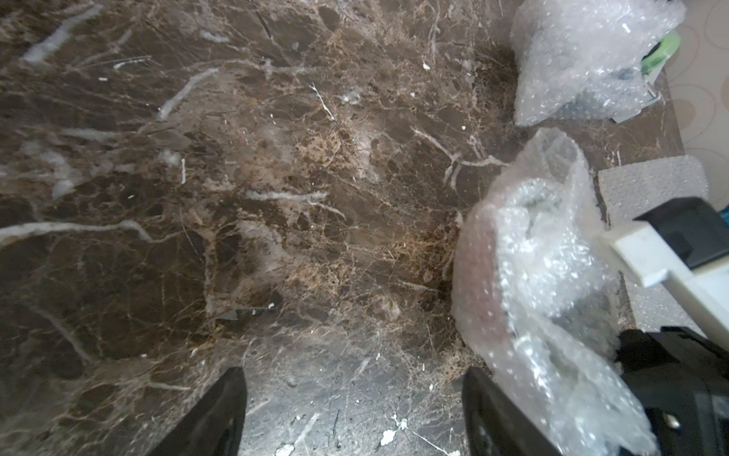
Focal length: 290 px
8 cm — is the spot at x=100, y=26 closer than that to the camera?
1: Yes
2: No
2
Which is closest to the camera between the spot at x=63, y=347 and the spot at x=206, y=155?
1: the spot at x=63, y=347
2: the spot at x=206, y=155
1
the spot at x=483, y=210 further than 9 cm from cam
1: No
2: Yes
2
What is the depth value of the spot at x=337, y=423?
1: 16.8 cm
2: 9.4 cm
1
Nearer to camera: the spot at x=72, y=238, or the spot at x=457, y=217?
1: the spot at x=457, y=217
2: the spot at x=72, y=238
2
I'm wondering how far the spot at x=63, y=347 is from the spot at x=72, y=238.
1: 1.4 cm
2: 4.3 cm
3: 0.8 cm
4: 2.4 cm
2
